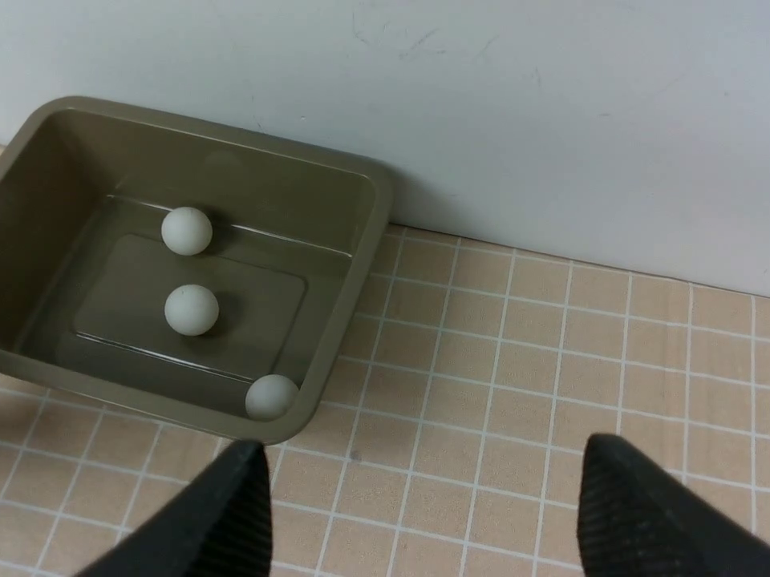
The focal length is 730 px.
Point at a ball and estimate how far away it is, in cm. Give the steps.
Pixel: (189, 309)
Edge pixels: (164, 310), (218, 310)
Size in the image = 218 - 164 = 54 px
Real size ≈ 4.0 cm
Depth = focal length * real size / size in the image = 730 * 4.0 / 54 = 54.1 cm
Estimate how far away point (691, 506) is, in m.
0.091
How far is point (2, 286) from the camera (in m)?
0.570
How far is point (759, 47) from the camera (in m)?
0.393
